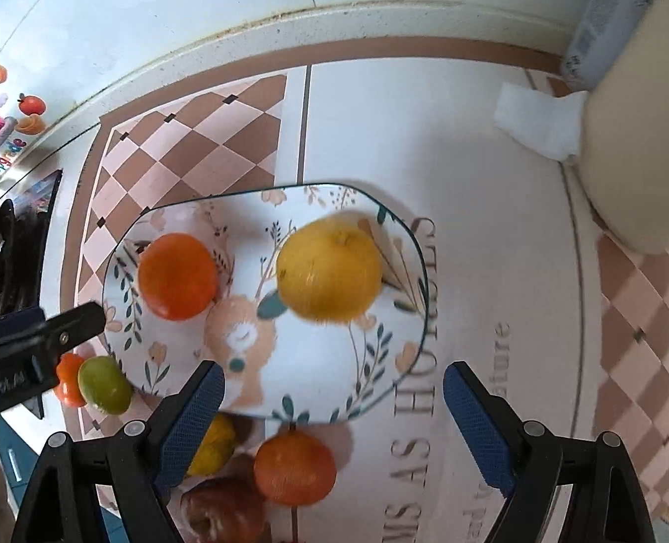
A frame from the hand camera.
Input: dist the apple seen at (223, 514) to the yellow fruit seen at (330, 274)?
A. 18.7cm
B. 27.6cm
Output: A
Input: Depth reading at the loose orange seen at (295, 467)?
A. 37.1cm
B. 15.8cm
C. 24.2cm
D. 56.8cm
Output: B
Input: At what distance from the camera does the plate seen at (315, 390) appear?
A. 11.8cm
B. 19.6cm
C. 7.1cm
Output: B
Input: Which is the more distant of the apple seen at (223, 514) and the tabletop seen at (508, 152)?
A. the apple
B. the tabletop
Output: B
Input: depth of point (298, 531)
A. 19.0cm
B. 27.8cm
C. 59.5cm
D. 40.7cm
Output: A
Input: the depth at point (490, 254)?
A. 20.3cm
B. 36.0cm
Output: A
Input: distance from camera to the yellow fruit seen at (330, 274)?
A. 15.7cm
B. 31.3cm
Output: A
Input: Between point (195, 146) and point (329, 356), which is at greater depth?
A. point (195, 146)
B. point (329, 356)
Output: A
